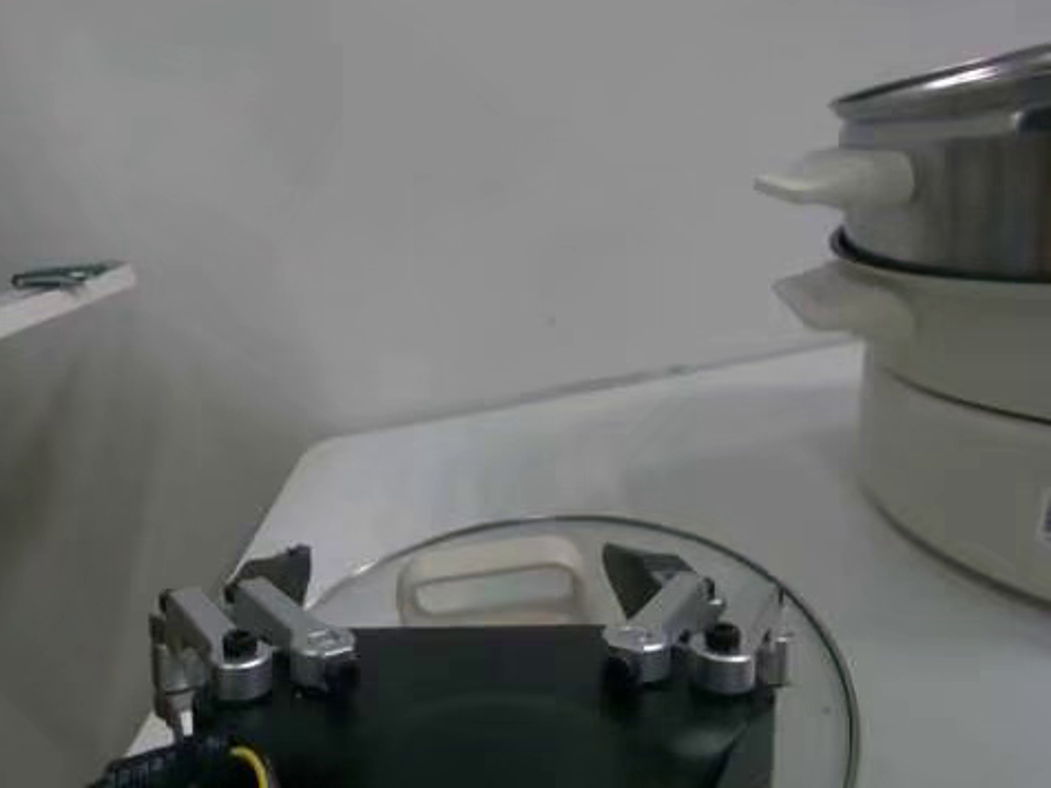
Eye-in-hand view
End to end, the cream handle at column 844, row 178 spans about 7.0 cm.
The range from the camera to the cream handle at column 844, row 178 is 31.8 cm.
